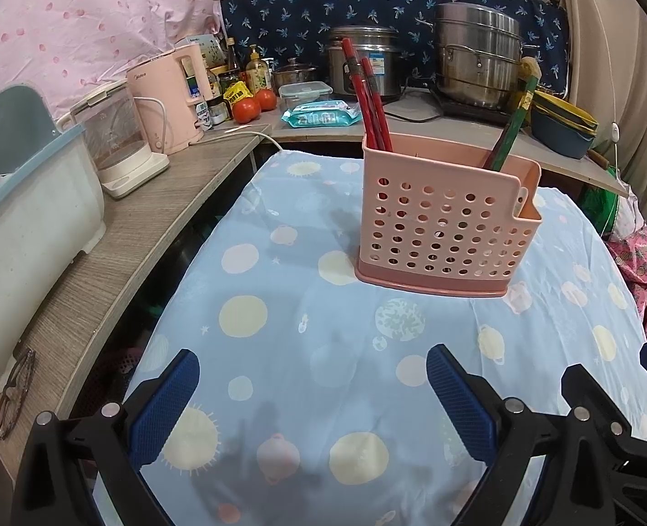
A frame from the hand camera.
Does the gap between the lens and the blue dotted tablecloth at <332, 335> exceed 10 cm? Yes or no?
yes

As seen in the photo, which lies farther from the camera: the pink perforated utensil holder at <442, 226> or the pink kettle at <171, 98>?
The farther one is the pink kettle.

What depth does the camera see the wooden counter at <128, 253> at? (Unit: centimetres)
Roughly 30.3 cm.

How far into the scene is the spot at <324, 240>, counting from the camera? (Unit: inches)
Around 13.7 in.

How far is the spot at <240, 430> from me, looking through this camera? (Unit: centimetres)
The camera is 19.8 cm from the spot at <240, 430>.

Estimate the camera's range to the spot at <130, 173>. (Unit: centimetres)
Roughly 43.7 cm.

